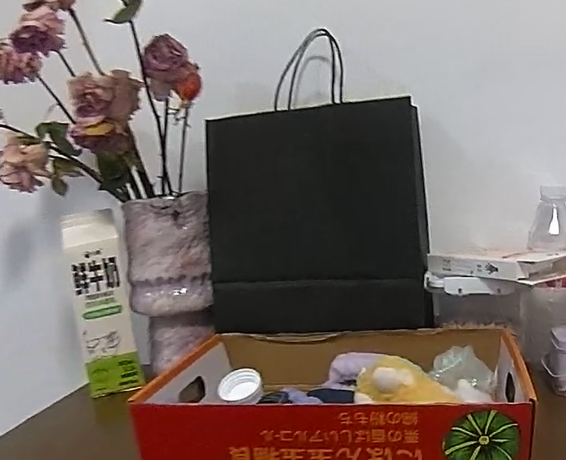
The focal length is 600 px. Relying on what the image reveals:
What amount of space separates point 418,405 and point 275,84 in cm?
52.3

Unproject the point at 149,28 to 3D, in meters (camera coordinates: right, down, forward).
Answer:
(-0.202, -0.314, 0.862)

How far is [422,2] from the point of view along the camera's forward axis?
736mm

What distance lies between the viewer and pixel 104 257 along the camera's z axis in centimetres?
73.9

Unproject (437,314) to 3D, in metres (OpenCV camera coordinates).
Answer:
(0.179, 0.094, 0.669)

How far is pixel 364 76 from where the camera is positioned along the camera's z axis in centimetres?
76.9

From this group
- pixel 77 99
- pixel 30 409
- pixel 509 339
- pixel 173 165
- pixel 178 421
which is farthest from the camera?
pixel 30 409

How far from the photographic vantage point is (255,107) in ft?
2.687

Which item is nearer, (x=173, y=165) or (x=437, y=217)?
(x=437, y=217)

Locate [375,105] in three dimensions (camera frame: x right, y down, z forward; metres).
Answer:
(0.098, -0.140, 0.648)

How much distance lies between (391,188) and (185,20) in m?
0.421

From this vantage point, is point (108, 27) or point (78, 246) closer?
point (78, 246)

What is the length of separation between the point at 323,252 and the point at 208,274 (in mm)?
156

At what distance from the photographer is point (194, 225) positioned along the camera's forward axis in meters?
0.743

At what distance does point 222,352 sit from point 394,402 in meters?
0.310

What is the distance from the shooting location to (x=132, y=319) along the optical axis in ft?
2.671

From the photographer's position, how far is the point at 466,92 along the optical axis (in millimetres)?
728

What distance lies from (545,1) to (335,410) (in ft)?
1.931

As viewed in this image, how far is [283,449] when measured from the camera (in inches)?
17.65

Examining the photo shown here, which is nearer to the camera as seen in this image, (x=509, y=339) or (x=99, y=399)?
(x=509, y=339)

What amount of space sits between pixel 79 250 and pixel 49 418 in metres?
0.212

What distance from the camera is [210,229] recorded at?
73.1cm

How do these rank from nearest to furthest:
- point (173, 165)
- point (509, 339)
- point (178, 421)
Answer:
point (178, 421) < point (509, 339) < point (173, 165)
